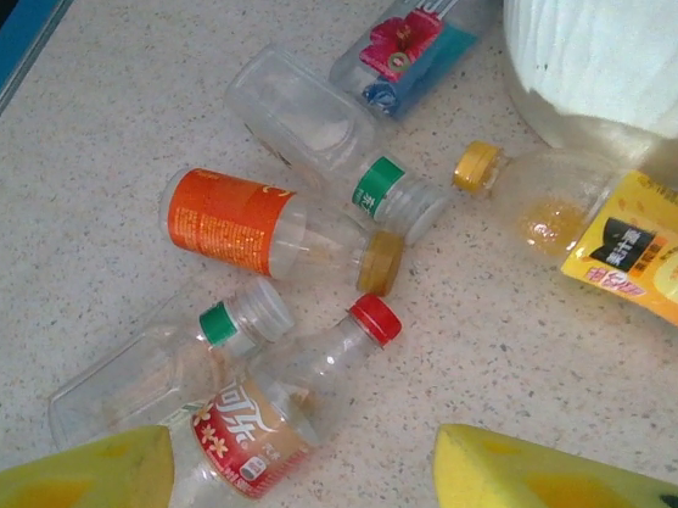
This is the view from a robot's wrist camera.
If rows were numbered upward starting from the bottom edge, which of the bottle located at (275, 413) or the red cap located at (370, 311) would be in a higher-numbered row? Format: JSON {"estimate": "the red cap"}
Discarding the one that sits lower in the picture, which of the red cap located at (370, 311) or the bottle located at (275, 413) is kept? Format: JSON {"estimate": "the red cap"}
